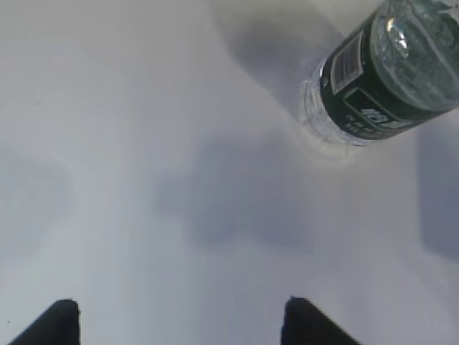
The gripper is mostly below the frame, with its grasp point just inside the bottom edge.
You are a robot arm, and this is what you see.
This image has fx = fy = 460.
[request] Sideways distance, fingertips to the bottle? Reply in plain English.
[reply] Around 93 mm to the right.
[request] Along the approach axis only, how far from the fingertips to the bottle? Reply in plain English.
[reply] 105 mm in the pointing direction.
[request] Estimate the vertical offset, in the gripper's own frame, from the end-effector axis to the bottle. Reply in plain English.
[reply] Looks like 57 mm up.
